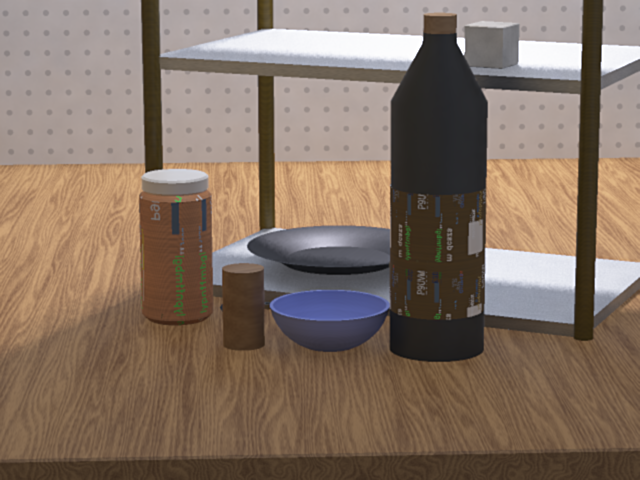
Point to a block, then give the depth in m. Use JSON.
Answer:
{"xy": [491, 44], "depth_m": 1.815}

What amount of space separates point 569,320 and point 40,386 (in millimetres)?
510

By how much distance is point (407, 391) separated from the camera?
64.05 inches

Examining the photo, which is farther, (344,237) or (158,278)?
(344,237)

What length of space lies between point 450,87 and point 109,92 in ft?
3.53

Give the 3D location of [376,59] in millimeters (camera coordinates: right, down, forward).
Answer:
(57, -181, 1888)

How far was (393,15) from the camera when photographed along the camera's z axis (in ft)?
8.70

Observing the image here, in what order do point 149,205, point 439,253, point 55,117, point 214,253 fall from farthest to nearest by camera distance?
point 55,117 > point 214,253 > point 149,205 > point 439,253

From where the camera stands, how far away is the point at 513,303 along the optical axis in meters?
1.86

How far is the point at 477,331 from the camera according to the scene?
1725mm

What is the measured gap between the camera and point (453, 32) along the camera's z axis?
1.68m

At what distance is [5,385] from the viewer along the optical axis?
164.8 centimetres

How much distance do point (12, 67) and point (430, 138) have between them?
1120 millimetres

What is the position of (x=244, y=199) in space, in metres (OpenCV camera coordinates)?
(-0.097, -0.052, 2.430)

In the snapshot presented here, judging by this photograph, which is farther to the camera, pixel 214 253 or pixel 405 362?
pixel 214 253

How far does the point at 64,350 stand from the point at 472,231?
395mm

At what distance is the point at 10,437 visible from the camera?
1511 millimetres

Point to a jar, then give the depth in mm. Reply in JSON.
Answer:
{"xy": [176, 246], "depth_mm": 1814}

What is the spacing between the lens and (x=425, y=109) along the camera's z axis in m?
1.66
